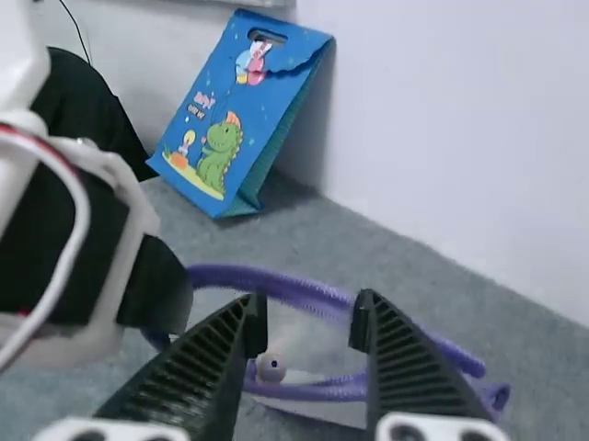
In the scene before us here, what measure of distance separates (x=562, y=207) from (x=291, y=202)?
0.33 meters

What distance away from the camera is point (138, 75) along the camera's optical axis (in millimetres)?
917

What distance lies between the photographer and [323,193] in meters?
0.60

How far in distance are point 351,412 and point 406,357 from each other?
0.790 feet

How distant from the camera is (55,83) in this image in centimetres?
69.5

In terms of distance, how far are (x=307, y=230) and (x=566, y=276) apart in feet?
0.92

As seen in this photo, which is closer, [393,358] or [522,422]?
[393,358]

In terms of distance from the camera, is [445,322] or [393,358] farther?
[445,322]

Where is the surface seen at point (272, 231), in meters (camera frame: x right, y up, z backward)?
(-0.039, -0.013, -0.523)

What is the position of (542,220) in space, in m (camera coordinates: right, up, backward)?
(0.228, 0.000, -0.398)

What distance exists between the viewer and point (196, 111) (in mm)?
595

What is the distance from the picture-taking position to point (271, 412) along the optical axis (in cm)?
31.6

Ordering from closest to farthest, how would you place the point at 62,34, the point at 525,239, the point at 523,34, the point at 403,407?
the point at 403,407, the point at 523,34, the point at 525,239, the point at 62,34

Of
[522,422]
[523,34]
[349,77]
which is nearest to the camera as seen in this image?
[522,422]

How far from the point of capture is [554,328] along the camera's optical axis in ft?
1.31

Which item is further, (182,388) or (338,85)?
(338,85)

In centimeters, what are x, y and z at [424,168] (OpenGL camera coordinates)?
(13.8, 6.0, -47.2)

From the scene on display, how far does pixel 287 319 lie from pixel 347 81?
0.30 metres

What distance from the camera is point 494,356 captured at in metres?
0.37

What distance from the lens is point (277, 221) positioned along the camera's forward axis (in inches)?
21.38

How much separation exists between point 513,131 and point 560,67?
2.57 inches

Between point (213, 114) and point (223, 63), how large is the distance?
0.250 ft

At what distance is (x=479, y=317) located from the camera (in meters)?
0.41
